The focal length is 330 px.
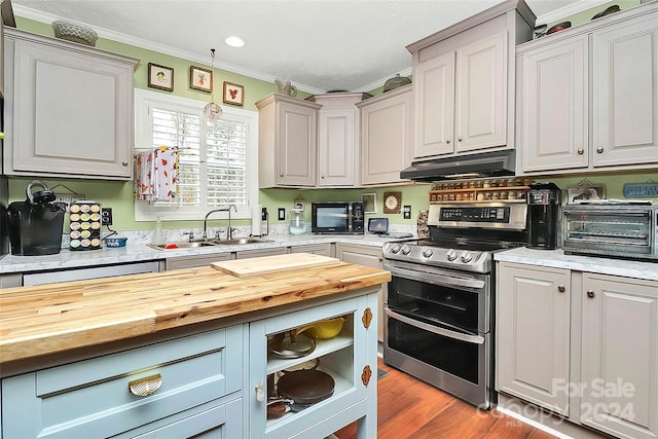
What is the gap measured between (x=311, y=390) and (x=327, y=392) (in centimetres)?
7

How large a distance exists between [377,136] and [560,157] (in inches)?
63.6

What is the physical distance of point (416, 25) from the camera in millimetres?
2586

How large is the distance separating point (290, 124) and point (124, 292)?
260cm

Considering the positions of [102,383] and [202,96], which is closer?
[102,383]

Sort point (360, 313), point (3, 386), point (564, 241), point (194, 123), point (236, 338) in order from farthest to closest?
point (194, 123) > point (564, 241) > point (360, 313) > point (236, 338) > point (3, 386)

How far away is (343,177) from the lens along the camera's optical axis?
3.54 m

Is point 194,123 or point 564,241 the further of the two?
point 194,123

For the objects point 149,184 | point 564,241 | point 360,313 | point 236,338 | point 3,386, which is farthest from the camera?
point 149,184

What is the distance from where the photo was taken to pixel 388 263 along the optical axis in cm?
263

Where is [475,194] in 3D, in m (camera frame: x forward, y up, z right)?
(2.61, 0.19, 1.14)

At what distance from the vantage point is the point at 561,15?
2381 mm

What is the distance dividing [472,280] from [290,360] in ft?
4.53

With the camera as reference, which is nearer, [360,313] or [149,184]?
[360,313]

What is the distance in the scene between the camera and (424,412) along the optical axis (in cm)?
203

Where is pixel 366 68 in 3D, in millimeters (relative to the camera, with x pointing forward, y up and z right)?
(3363, 1518, 377)

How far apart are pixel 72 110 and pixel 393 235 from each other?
2762 mm

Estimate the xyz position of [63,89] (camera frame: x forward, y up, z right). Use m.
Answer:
(2.16, 0.84, -1.71)

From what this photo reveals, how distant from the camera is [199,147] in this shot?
3137mm

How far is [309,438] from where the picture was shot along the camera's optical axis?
1.18 m

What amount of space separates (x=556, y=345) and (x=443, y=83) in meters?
1.93

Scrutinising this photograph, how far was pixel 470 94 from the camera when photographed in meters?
2.42

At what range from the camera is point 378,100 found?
3.25 meters
